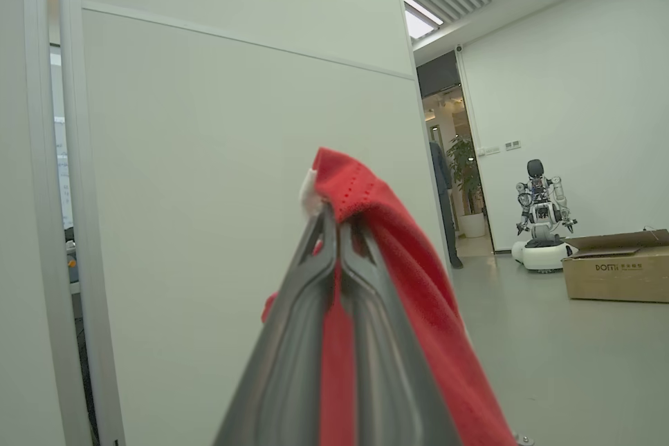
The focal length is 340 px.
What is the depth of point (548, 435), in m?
1.082
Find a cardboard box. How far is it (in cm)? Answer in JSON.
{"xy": [622, 267], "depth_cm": 208.3}
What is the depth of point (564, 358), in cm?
158.3
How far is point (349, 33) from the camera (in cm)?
102.4
